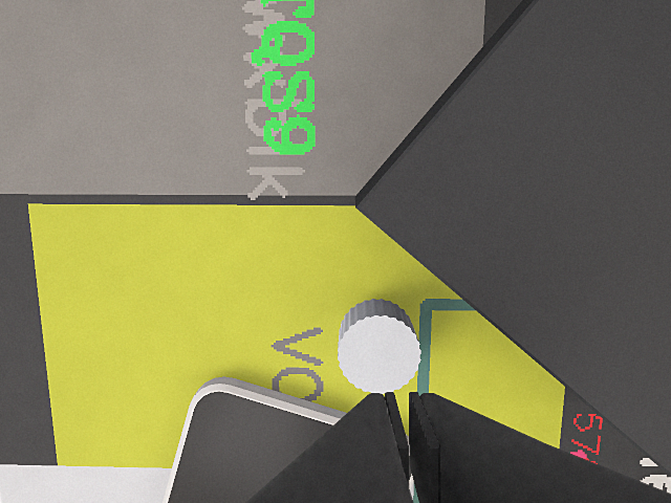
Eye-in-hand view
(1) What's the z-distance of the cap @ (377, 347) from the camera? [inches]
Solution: 5.5
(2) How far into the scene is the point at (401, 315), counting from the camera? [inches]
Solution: 5.7
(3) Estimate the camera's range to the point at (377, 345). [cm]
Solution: 14.0
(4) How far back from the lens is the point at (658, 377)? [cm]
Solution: 11.7
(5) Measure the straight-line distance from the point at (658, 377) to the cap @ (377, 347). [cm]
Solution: 7.0
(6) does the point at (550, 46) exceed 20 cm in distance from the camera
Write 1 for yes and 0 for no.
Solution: 0
